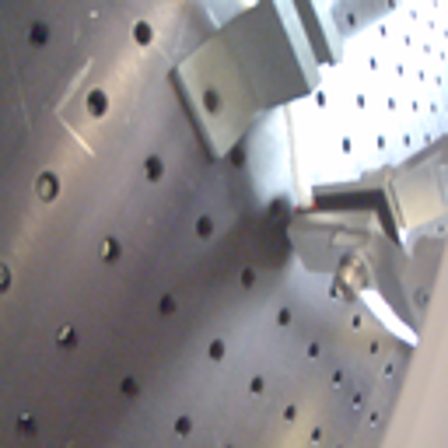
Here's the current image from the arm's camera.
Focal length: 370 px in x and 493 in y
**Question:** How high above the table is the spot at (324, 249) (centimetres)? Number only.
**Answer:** 2.9

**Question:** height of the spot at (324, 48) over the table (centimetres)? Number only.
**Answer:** 2.6

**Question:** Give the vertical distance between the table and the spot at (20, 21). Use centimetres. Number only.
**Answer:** 0.0

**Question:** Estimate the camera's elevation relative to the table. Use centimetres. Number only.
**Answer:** 11.0

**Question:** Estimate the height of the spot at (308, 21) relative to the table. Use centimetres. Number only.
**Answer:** 2.3

